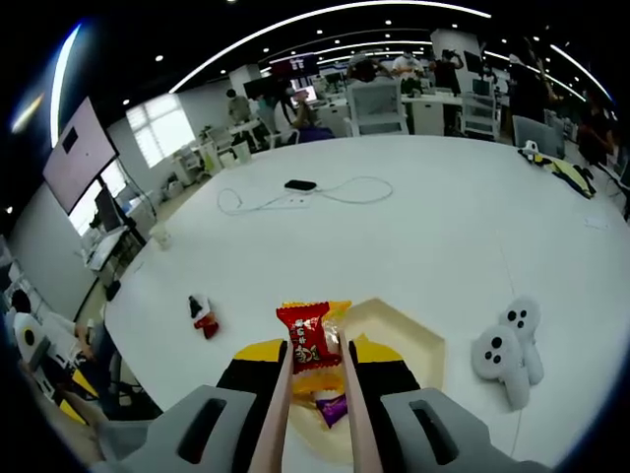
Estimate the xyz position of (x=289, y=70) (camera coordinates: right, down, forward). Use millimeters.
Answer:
(-382, -2267, 2002)

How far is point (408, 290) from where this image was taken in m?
0.297

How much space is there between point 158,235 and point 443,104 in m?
3.148

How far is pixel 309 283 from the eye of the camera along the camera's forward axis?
35.6cm

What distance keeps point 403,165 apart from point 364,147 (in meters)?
0.255

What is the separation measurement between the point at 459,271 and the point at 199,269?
564 mm

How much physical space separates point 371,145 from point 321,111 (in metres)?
1.993

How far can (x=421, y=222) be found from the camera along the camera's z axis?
1.298ft

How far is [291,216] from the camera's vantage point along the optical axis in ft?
1.718

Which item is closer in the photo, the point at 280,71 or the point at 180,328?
the point at 180,328

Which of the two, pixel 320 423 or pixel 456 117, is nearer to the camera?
pixel 320 423

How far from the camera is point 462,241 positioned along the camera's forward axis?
0.331 metres

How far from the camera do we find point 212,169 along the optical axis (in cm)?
361.5

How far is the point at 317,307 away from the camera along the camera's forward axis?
12.1cm

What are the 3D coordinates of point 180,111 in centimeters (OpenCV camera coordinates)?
(-353.6, -337.5, 362.9)

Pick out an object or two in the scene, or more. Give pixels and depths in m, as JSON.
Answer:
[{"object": "candy packet", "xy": [307, 340], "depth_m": 0.105}, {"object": "container", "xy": [418, 345], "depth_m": 0.221}]

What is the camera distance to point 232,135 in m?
3.105

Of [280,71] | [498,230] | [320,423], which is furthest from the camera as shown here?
[280,71]
